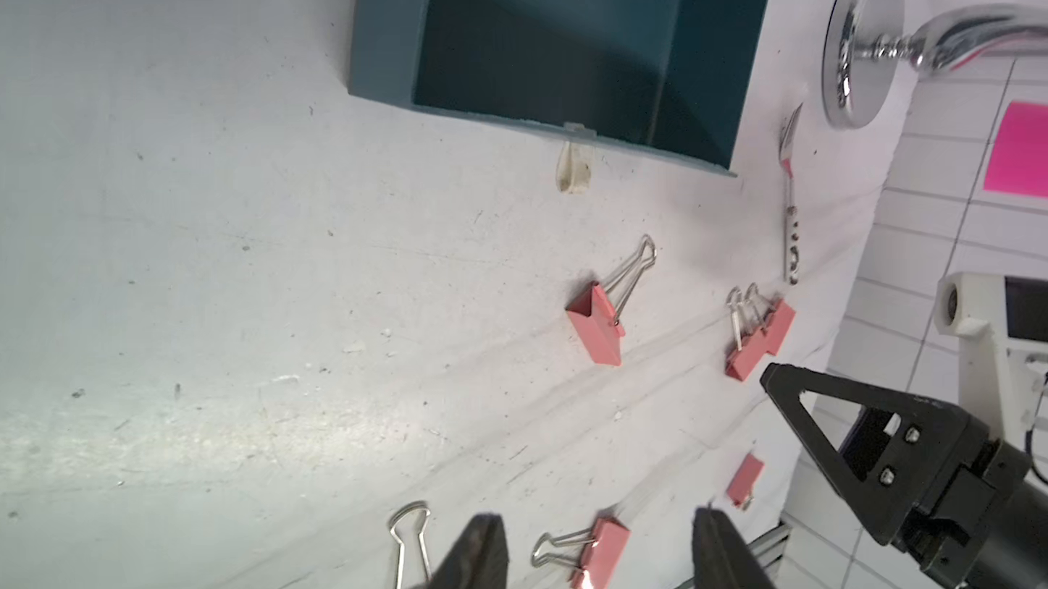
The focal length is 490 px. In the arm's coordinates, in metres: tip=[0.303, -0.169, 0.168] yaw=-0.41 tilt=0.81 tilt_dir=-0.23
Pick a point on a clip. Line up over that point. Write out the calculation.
Clip: pixel (593, 315)
Where the gripper would land: (314, 298)
Offset right in the image ≈ 0.145 m
Offset up in the image ≈ -0.052 m
Image right, in the arm's axes = (cos(yaw), sin(yaw)) = (cos(-0.41), sin(-0.41)) = (0.917, -0.399)
Image up, in the arm's axes = (-sin(yaw), cos(yaw)) = (0.399, 0.917)
Move = offset right × image right + offset up × image up = 0.145 × (0.917, -0.399) + (-0.052) × (0.399, 0.917) = (0.112, -0.106) m
Goal = tip + move = (0.303, -0.169) + (0.112, -0.106) = (0.415, -0.275) m
Length of the move = √(0.112² + (-0.106)²) = 0.154 m
Lined up already (within 0.02 m)? 0.154 ≥ 0.02, so no
